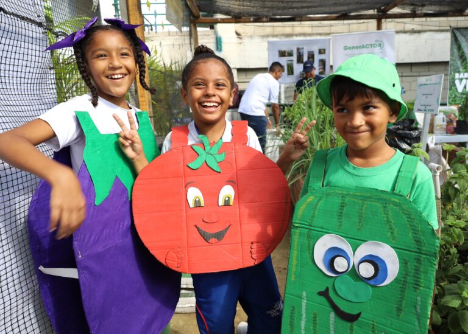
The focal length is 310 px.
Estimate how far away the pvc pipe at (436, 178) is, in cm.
165.3
